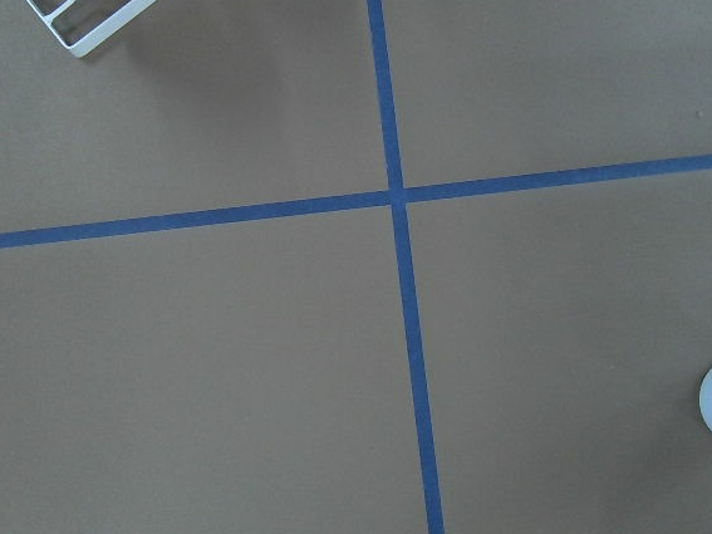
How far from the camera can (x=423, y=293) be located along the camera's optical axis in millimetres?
381

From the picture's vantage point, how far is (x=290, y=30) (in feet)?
1.298

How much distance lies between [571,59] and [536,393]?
0.730ft

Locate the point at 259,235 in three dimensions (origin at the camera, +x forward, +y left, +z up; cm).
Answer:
(38.5, 6.4, 2.1)

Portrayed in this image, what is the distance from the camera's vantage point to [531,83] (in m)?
0.391

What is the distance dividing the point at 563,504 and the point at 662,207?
202mm

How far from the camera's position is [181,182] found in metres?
0.388

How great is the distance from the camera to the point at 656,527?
36.8 cm

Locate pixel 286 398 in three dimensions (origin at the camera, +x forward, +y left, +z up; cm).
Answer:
(37.6, 4.5, -8.5)

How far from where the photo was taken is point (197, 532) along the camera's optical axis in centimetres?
37.1

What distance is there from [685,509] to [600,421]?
0.076 metres

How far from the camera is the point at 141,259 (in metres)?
0.385

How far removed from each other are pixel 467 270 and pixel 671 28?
21.4 centimetres

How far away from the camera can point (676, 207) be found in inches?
15.08

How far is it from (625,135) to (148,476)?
0.383 meters

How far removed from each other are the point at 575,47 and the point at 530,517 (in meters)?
0.309

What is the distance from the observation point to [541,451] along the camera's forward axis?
372 millimetres

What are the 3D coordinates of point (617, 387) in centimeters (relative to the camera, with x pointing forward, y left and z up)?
(37.4, -16.8, -7.7)
